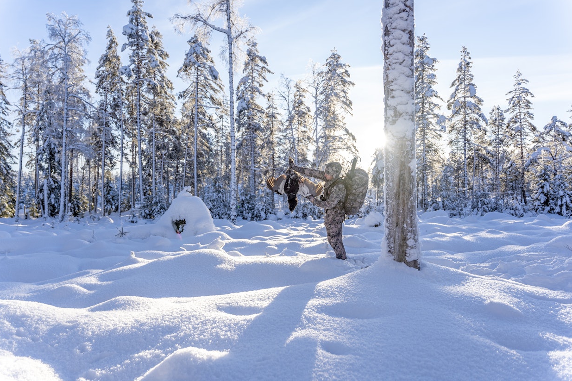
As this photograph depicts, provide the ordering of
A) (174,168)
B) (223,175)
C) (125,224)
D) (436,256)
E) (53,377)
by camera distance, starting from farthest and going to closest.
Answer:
1. (223,175)
2. (174,168)
3. (125,224)
4. (436,256)
5. (53,377)

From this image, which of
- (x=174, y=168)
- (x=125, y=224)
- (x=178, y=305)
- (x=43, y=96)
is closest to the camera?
(x=178, y=305)

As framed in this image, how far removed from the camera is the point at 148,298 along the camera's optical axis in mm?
2832

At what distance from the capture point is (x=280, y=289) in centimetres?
281

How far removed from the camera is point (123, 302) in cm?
260

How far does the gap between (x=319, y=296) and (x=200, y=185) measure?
29.0 metres

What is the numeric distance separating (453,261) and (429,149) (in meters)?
22.6

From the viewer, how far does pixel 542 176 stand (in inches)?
630

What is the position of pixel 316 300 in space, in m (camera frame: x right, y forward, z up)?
(0.26, 2.43, -0.96)

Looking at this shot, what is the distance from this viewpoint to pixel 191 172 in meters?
26.2

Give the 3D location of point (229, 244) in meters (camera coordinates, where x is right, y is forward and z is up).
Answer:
(-1.23, 5.96, -1.17)

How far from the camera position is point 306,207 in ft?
53.8

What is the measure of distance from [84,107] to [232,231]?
12.7 metres

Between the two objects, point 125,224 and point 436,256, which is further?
point 125,224

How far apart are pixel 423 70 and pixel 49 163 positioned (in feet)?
98.9

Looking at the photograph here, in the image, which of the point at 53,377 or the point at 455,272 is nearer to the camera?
the point at 53,377

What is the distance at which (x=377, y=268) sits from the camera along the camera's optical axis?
9.54ft

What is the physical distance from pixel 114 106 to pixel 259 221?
15077 millimetres

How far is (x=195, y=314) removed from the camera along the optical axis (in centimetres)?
223

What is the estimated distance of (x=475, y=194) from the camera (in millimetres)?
17110

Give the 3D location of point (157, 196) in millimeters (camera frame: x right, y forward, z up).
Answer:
(-7462, 15952, -329)

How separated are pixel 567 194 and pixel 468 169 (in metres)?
16.5

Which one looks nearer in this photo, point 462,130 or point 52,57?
point 52,57
